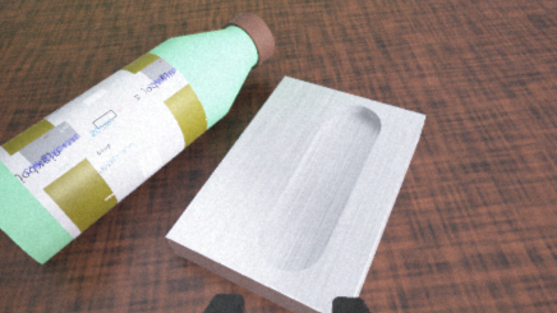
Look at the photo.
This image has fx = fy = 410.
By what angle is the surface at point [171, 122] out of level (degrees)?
Approx. 69 deg.
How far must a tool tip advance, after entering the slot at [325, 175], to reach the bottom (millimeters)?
Approx. 5mm.
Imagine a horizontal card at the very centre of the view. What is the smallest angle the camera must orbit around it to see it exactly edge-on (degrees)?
Approx. 51 deg.
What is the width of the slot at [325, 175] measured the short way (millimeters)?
Approx. 27mm.
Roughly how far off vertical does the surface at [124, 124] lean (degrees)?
Approx. 48 deg.
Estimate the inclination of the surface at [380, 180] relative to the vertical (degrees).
Approx. 90 deg.
